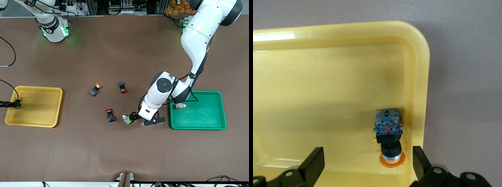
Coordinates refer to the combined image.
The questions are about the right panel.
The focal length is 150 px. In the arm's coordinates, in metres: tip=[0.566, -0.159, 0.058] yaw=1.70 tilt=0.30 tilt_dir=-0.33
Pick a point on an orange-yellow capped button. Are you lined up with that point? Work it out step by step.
Orange-yellow capped button: at (388, 136)
Going straight down, the gripper lands at: (373, 131)
Offset right in the image ≈ 0.020 m
Offset up in the image ≈ -0.007 m
Image right, in the arm's axes = (cos(yaw), sin(yaw)) = (cos(1.70), sin(1.70)) = (-0.129, 0.992)
Image up, in the arm's axes = (-sin(yaw), cos(yaw)) = (-0.992, -0.129)
Move = offset right · image right + offset up · image up = 0.020 · (-0.129, 0.992) + (-0.007) · (-0.992, -0.129) = (0.004, 0.021) m
New position = tip + move = (0.566, -0.159) + (0.004, 0.021) = (0.570, -0.138) m
Distance to move = √(0.004² + 0.021²) = 0.021 m
Lined up (within 0.02 m)? 0.021 ≥ 0.02, so no
